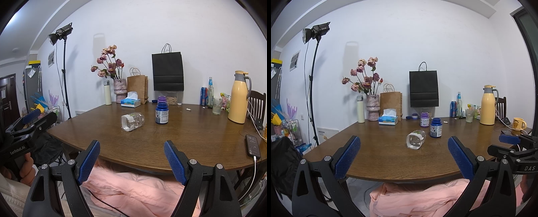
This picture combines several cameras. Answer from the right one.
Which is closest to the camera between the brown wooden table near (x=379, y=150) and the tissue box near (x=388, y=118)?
the brown wooden table
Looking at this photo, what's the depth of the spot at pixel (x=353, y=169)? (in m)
~0.249 meters
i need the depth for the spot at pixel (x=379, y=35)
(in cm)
~92.5 centimeters
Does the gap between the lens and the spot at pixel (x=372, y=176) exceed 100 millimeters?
yes
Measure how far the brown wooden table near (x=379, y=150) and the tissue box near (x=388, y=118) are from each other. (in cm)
~39.9 centimeters
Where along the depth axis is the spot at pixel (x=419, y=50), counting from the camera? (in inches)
~37.6 inches
